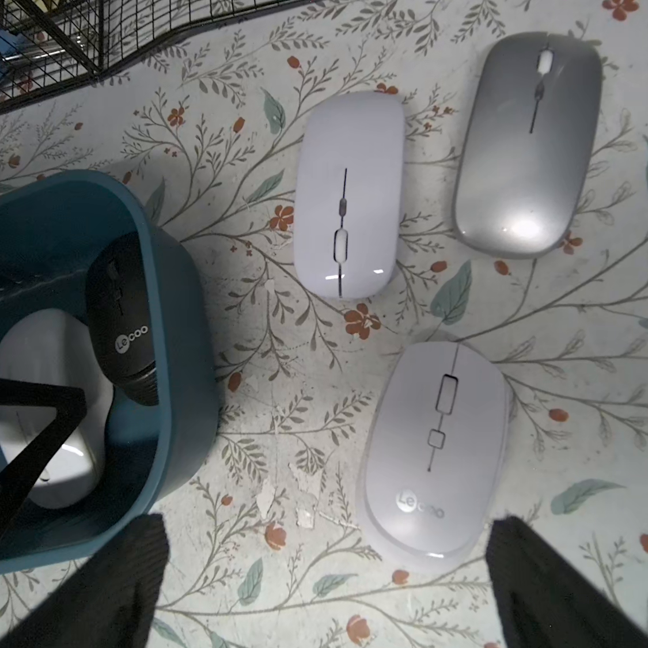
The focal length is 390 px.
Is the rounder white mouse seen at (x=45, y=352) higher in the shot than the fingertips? Yep.
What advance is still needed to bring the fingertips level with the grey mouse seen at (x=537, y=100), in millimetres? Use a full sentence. Along the tool axis, the grey mouse seen at (x=537, y=100) sits beyond the tool tip by 148 millimetres.
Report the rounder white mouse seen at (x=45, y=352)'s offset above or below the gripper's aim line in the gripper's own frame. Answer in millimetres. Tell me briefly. Move the gripper 32 millimetres down.
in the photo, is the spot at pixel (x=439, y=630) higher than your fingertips Nope.
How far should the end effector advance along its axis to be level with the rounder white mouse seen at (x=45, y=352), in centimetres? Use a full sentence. For the fingertips to be even with the rounder white mouse seen at (x=45, y=352), the arm must advance 13.1 centimetres.
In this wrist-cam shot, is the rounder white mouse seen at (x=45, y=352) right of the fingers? nope
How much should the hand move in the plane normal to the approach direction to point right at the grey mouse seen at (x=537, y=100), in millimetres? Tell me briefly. Go 97 millimetres to the right and 91 millimetres up.
